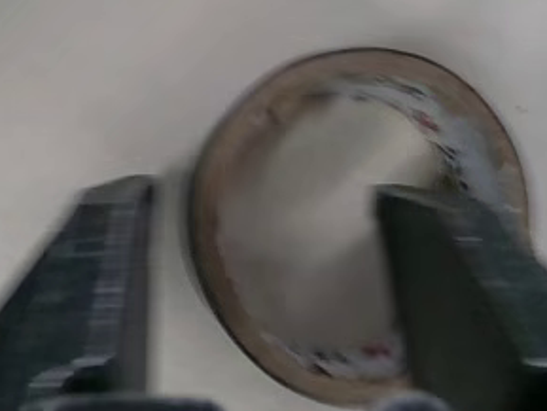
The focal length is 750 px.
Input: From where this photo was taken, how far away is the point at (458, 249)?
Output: 0.086 metres
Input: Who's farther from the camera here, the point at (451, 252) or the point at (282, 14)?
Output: The point at (282, 14)
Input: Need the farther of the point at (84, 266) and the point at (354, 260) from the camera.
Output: The point at (354, 260)
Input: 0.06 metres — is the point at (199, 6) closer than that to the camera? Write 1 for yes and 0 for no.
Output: 0
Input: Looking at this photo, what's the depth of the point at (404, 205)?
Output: 0.109 metres
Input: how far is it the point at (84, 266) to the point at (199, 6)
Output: 0.056 metres
